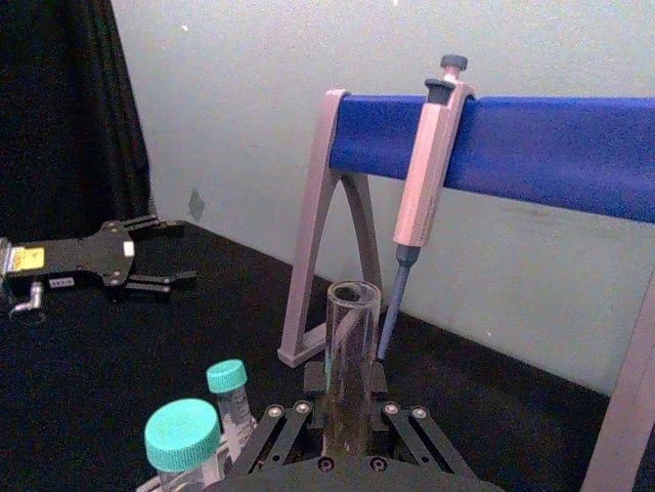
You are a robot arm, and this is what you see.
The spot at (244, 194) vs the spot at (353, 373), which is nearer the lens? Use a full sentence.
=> Looking at the spot at (244, 194) and the spot at (353, 373), what sits nearer the lens is the spot at (353, 373).
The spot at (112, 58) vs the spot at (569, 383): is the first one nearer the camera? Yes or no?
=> no
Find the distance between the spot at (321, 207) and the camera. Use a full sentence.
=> The camera is separated from the spot at (321, 207) by 39.3 cm.
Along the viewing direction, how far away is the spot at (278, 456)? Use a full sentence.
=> The depth of the spot at (278, 456) is 11.6 cm.
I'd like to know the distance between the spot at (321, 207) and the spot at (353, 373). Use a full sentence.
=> The Euclidean distance from the spot at (321, 207) to the spot at (353, 373) measures 27.5 cm.
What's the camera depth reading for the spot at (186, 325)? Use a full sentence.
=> The estimated depth of the spot at (186, 325) from the camera is 50.2 cm.
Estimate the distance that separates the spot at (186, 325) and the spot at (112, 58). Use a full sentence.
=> The real-world distance between the spot at (186, 325) and the spot at (112, 58) is approximately 68.6 cm.
